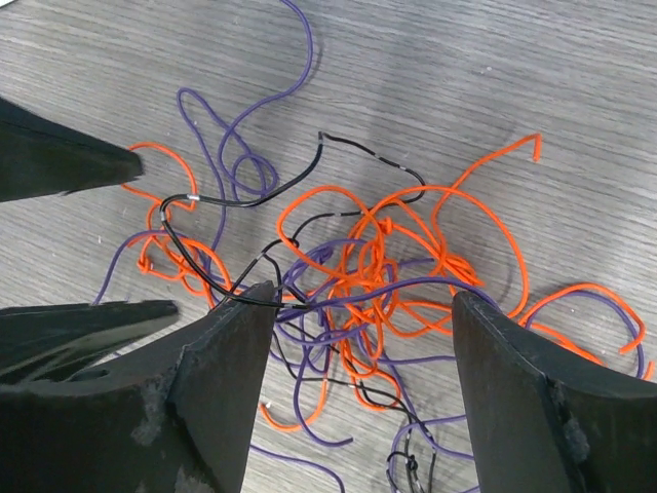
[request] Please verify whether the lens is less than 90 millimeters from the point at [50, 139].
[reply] No.
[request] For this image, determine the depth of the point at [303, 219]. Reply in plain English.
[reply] In camera coordinates, the point at [303, 219] has a depth of 213 millimeters.
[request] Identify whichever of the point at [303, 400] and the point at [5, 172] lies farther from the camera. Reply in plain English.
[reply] Between the point at [303, 400] and the point at [5, 172], the more distant from the lens is the point at [303, 400].
